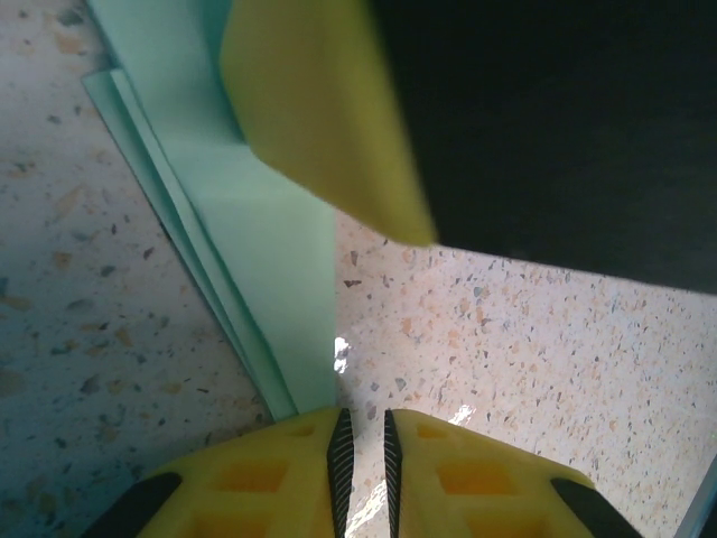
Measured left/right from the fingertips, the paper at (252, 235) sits 2.0 centimeters left.
